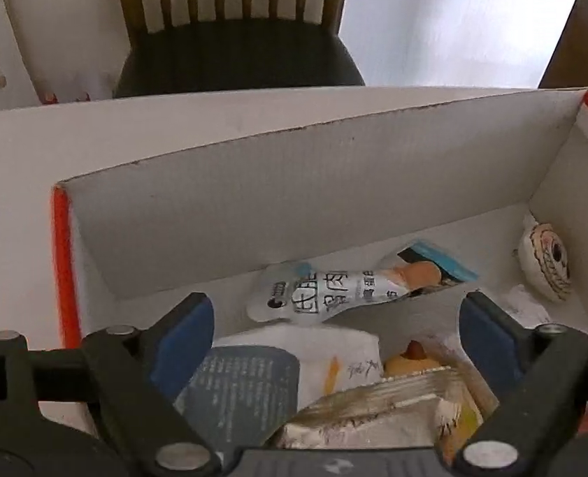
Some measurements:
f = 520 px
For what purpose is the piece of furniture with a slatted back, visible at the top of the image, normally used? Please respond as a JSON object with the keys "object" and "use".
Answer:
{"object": "chair", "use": "sitting"}
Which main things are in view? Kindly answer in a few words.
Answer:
Box, packets, round patterned object, gripper, table, chair
At what distance from the camera does the white cardboard box near [314, 166] appear, in centimetres? Answer in a sentence.
Answer:
Along the camera's viewing axis, the white cardboard box near [314, 166] is 24.1 centimetres out.
How far is the point at [60, 2] from me, looking through this camera, in centimetres? Answer in a sentence.
Answer:
The distance between the lens and the point at [60, 2] is 91.0 centimetres.
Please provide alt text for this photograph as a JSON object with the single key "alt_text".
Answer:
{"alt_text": "A view from above a gripper into an open white box holding several packaged items, on a pale table with a chair behind it."}
Can you see whether the wooden chair near [233, 52] or the point at [570, 172] is farther from the camera? Answer in a sentence.
Answer:
Between the wooden chair near [233, 52] and the point at [570, 172], the one lying at greater depth is the wooden chair near [233, 52].
